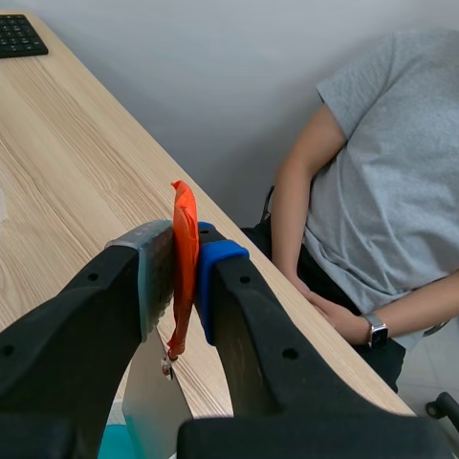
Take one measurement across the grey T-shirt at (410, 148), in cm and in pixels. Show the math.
Real size: about 49.8 cm
Edges: (410, 32), (410, 292)
Apparent size = 292 - 32 = 260 px
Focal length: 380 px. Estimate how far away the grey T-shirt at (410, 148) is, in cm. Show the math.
Depth = focal length * real size / apparent size = 380 * 49.8 / 260 = 72.8 cm
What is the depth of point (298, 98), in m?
0.911
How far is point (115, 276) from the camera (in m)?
0.088
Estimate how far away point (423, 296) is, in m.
0.722
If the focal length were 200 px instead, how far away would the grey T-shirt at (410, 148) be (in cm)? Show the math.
Depth = focal length * real size / apparent size = 200 * 49.8 / 260 = 38.3 cm
